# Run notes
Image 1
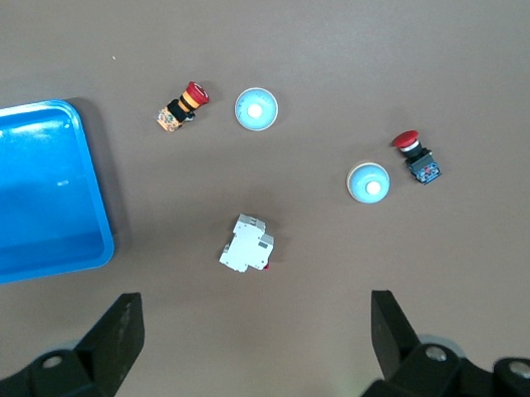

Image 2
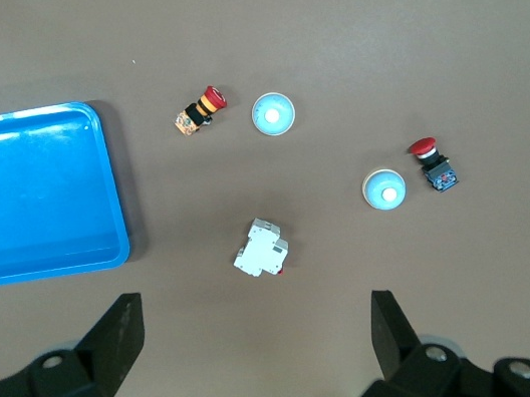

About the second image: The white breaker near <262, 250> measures 66 millimetres across.
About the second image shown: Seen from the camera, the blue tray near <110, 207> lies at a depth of 588 millimetres.
